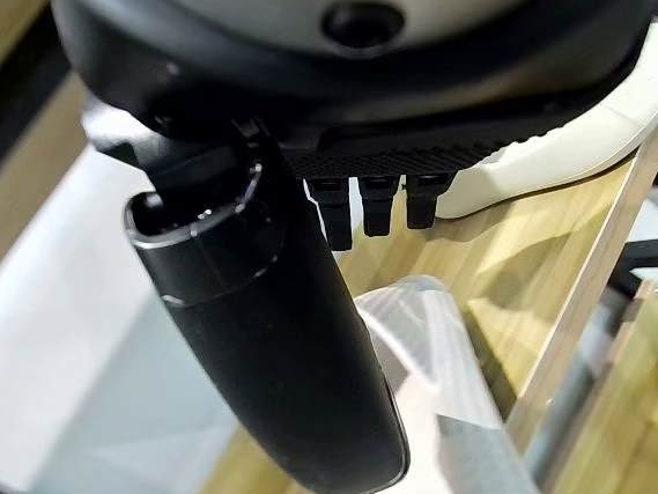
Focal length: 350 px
- pixel [534, 293]/pixel [518, 228] farther from lens: pixel [518, 228]
- closer to camera (pixel [362, 410] vs pixel [449, 252]): pixel [362, 410]
- pixel [463, 229] depth value: 11.6 in
- pixel [317, 78] depth (from camera): 1.8 in
- depth of pixel [315, 368]: 2.5 in
